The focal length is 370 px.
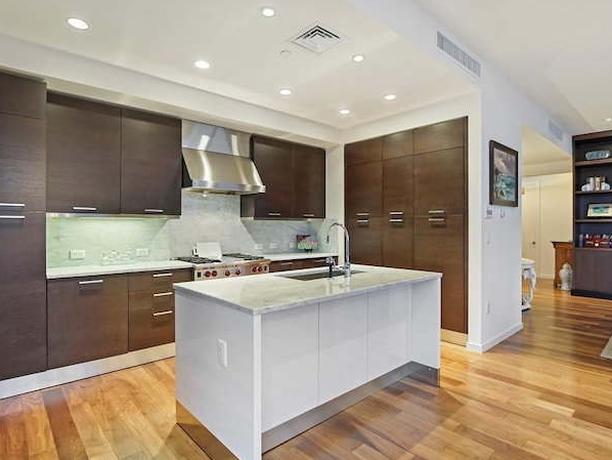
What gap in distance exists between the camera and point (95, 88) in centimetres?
303

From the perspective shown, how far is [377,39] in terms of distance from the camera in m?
2.59

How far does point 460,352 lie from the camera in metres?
3.68

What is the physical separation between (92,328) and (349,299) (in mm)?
2196

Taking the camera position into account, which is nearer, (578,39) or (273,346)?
(273,346)

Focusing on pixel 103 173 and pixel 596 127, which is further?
pixel 596 127

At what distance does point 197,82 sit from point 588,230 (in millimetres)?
7273

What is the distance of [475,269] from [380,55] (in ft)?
7.40

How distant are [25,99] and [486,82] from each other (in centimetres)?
408

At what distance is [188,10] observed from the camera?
2314 mm

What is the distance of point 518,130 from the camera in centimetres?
436

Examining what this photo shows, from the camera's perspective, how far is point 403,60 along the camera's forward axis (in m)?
2.92

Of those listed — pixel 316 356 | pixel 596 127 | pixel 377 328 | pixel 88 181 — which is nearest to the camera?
pixel 316 356

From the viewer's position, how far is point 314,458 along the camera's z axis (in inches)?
79.5

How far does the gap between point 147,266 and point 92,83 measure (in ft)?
5.33

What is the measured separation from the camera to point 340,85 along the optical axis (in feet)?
11.4

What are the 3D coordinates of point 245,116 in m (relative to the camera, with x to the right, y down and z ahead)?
(-0.68, -1.28, 4.07)

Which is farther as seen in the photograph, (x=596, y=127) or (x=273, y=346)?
(x=596, y=127)

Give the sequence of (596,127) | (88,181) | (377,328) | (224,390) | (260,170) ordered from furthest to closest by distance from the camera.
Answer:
(596,127), (260,170), (88,181), (377,328), (224,390)

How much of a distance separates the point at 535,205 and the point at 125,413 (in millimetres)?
9395

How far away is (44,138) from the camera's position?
2833 mm

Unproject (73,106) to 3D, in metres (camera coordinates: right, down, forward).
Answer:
(-2.03, -1.08, 3.16)

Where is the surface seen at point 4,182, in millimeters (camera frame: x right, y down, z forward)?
(-2197, -344, 2658)
